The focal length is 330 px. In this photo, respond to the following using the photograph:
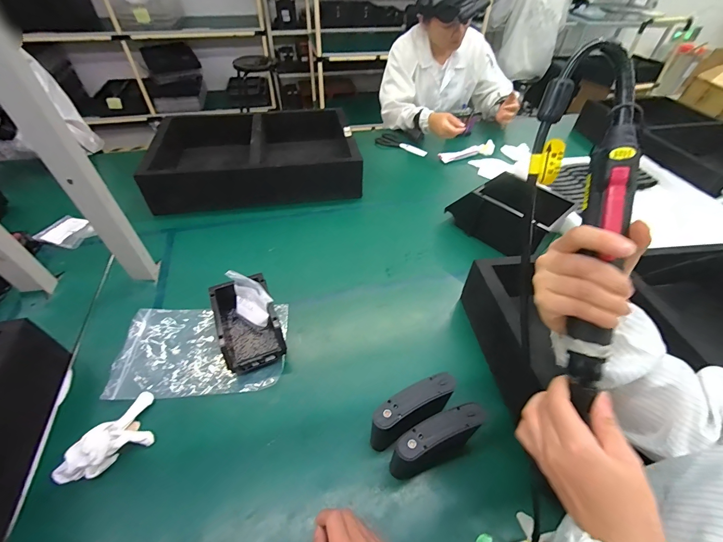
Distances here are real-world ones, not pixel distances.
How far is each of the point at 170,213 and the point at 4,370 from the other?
1.693ft

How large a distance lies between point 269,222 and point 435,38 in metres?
0.931

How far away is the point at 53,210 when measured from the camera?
101.1 cm

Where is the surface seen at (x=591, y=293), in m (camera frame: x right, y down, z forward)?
(0.176, 0.017, 0.250)

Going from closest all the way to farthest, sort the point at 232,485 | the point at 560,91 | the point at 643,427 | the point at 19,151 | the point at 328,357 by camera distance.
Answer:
the point at 560,91
the point at 643,427
the point at 232,485
the point at 328,357
the point at 19,151

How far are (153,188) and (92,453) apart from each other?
2.046 feet

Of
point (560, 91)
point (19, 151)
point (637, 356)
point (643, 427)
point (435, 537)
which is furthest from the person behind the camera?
point (19, 151)

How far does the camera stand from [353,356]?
613 mm

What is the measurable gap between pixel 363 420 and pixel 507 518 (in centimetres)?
23.1

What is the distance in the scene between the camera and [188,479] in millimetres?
469

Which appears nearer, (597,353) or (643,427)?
(597,353)

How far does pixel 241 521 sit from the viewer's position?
1.435 ft

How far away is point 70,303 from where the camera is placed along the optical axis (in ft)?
2.234

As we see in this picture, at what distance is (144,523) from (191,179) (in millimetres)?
711

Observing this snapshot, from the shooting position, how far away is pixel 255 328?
62.0 cm

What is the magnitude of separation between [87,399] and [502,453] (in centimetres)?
65.6

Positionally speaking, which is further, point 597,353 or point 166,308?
point 166,308

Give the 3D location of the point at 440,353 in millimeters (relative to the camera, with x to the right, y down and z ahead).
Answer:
(149, 156, 616)

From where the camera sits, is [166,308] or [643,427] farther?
[166,308]

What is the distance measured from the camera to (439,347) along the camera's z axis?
0.626 metres

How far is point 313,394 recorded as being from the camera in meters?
0.556

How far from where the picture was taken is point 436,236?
0.854 m

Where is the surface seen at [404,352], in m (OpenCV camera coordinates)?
(0.082, 0.155, 0.623)
